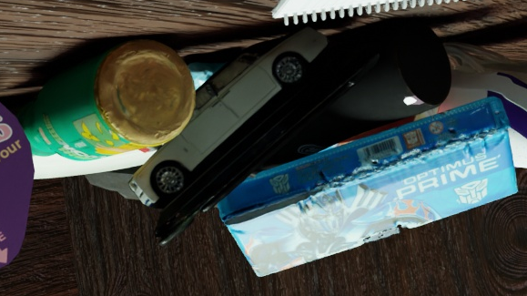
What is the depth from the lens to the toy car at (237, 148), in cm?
58.6
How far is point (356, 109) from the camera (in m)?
0.670
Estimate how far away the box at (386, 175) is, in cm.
70.0
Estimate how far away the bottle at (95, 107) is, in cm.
59.1
